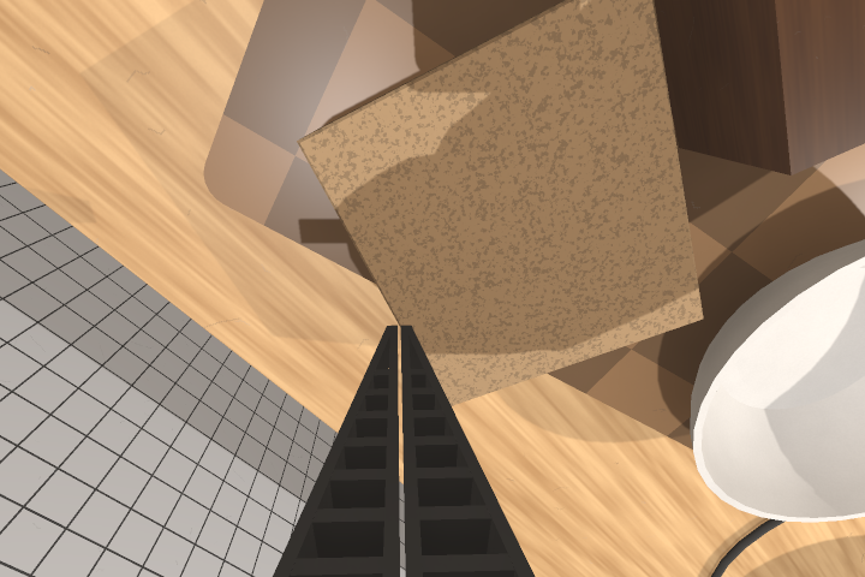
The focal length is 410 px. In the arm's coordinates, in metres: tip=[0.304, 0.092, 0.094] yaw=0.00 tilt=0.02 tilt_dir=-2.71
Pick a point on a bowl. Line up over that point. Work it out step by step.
Bowl: at (815, 390)
Spot straight below the gripper: (399, 304)
Offset right in the image ≈ 0.189 m
Offset up in the image ≈ -0.063 m
Image right, in the arm's axes = (cos(yaw), sin(yaw)) = (cos(0.00), sin(0.00)) = (1.000, 0.000)
Image up, in the arm's axes = (-sin(yaw), cos(yaw)) = (0.000, 1.000)
Move = offset right × image right + offset up × image up = 0.189 × (1.000, 0.000) + (-0.063) × (0.000, 1.000) = (0.189, -0.063) m
Goal = tip + move = (0.304, 0.092) + (0.189, -0.063) = (0.493, 0.029) m
Distance to move = √(0.189² + (-0.063)²) = 0.199 m
Lined up to begin with (within 0.02 m)? 0.199 ≥ 0.02, so no
